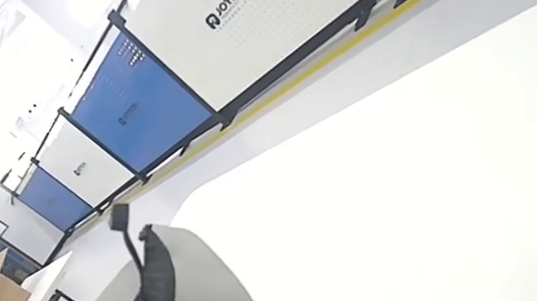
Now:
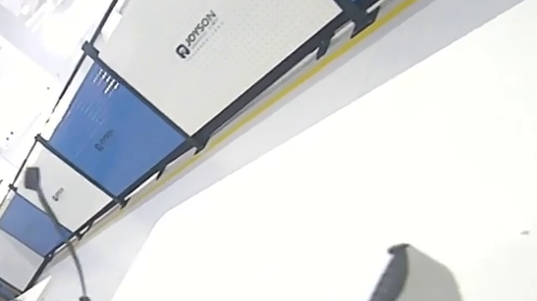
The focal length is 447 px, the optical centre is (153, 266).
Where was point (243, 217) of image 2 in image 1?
[280, 197]
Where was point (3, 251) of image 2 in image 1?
[24, 224]
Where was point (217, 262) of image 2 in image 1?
[250, 244]
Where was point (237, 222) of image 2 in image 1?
[273, 202]
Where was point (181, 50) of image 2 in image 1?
[211, 20]
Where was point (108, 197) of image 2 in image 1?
[130, 173]
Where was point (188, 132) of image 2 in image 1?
[215, 107]
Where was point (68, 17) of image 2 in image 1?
out of view
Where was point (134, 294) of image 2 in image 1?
hidden
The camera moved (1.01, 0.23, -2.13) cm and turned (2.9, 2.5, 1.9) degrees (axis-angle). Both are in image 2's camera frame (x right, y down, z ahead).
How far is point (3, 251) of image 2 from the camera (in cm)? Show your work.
Match in image 1: (24, 224)
Lens distortion: small
Without the rotation = (24, 224) rotated by (-2.9, -2.5, -1.9) degrees = (2, 251)
Parallax in x = 2 − 3 = -1 px, too small to triangulate
Estimated depth ≈ 451.0 cm
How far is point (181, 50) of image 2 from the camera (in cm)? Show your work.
Match in image 1: (211, 20)
Lens distortion: small
Without the rotation = (211, 20) rotated by (-2.9, -2.5, -1.9) degrees = (182, 48)
Parallax in y = 48 − 50 = -2 px, too small to triangulate
Estimated depth ≈ 269.3 cm
